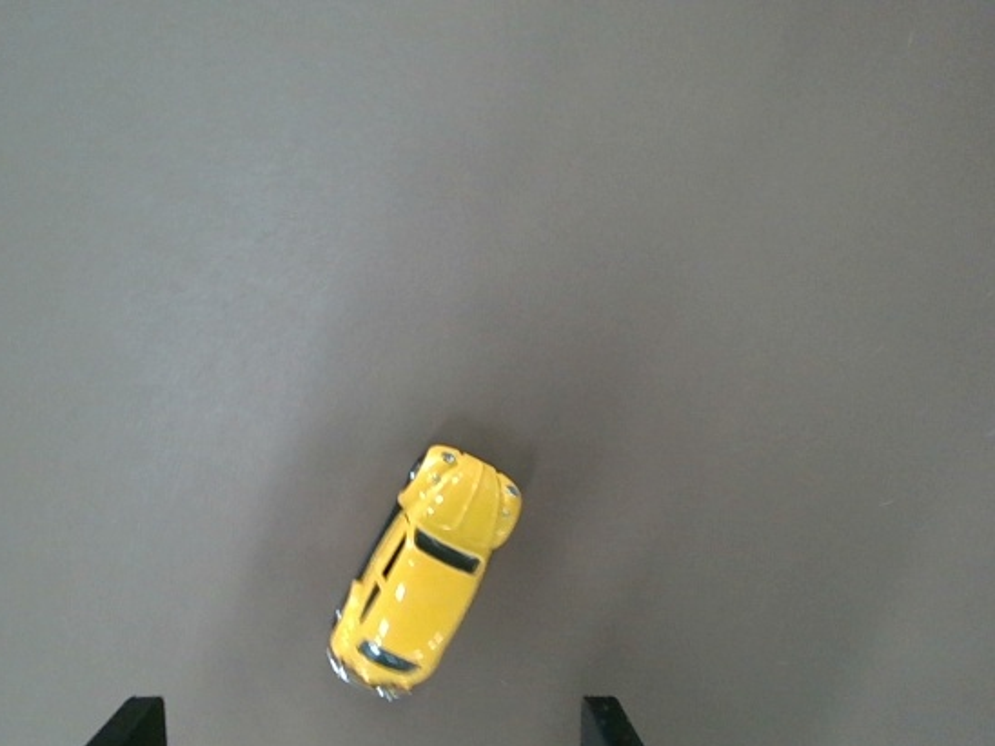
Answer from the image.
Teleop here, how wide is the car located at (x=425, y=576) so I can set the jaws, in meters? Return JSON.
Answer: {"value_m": 0.045}
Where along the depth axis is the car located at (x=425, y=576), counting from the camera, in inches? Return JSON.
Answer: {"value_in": 10.9}
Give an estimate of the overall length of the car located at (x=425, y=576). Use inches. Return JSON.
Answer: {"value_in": 4.2}
